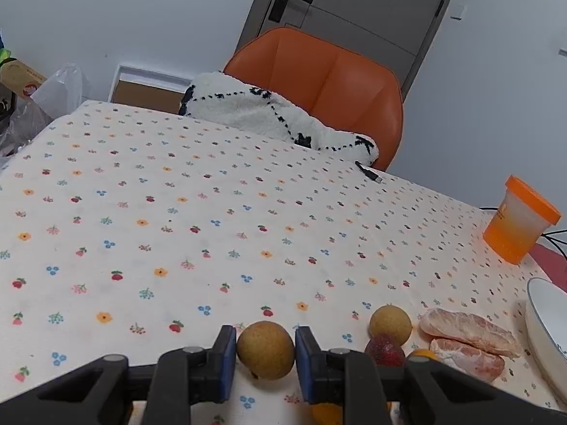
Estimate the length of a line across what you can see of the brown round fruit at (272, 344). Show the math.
Real size ≈ 2.2 cm
Edges: (249, 368), (286, 331)
Size in pixels = sqrt((286 - 249)^2 + (368 - 331)^2) = 52 px
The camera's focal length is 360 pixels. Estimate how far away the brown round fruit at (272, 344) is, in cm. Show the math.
Distance = focal length * real size / size in pixels = 360 * 2.2 / 52 = 15.2 cm
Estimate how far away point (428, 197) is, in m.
0.52
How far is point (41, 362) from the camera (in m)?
0.13
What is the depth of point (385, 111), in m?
0.81
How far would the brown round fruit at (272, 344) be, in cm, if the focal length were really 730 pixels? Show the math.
Distance = focal length * real size / size in pixels = 730 * 2.2 / 52 = 30.9 cm
